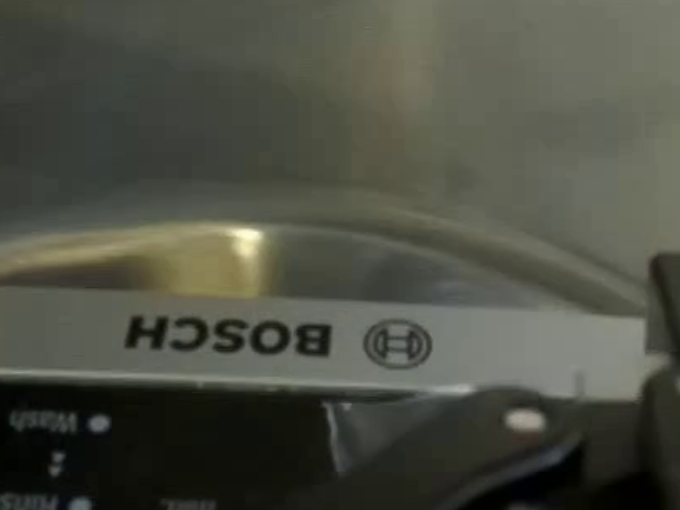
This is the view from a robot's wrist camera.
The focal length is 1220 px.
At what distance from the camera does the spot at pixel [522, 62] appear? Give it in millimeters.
The camera is 333 mm from the spot at pixel [522, 62].
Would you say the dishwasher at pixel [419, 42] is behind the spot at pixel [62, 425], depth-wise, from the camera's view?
yes
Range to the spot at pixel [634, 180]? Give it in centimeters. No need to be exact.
Depth: 29 cm.
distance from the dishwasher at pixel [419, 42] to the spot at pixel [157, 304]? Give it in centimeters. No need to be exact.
15 cm or so.
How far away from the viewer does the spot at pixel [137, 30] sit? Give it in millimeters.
About 334 mm from the camera.
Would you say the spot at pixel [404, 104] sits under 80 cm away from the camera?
yes
